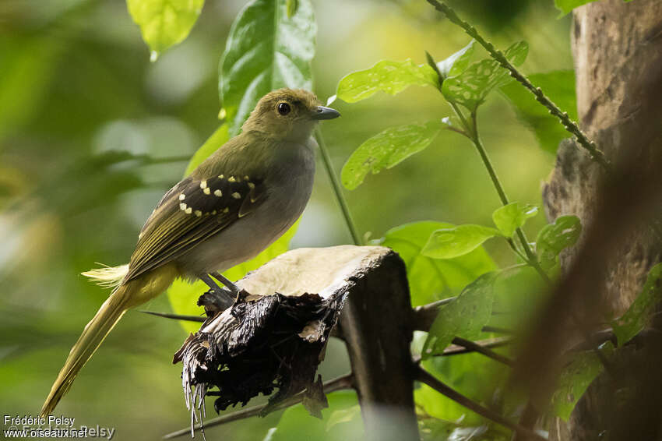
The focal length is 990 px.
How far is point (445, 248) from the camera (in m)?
0.423
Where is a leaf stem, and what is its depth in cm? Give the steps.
Location: (336, 188)
Opposite edges: (316, 128), (358, 244)
Apparent size = √((358 - 316)² + (244 - 128)²) = 123 px
Actual size ≈ 6.0 cm
Depth = focal length × actual size / apparent size = 990 × 6.0 / 123 = 48.3 cm
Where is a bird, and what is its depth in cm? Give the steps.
Location: (213, 216)
Opposite edges: (42, 415), (322, 107)
Apparent size = √((322 - 42)² + (415 - 107)²) = 416 px
Actual size ≈ 21.3 cm
Depth = focal length × actual size / apparent size = 990 × 21.3 / 416 = 50.7 cm
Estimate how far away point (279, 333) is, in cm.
37.4
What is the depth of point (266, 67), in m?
0.474
